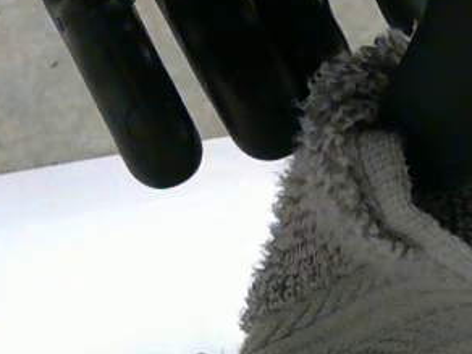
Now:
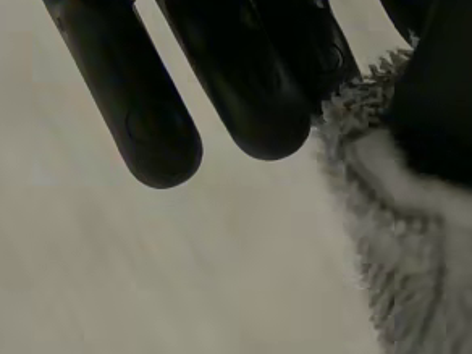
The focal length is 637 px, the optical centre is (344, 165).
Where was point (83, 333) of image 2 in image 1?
out of view
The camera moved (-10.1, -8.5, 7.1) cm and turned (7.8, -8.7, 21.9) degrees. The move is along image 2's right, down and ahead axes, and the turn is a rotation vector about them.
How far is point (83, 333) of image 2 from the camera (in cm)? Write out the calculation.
Match in image 1: out of view, so can't triangulate
Depth by eye ~ 54.0 cm
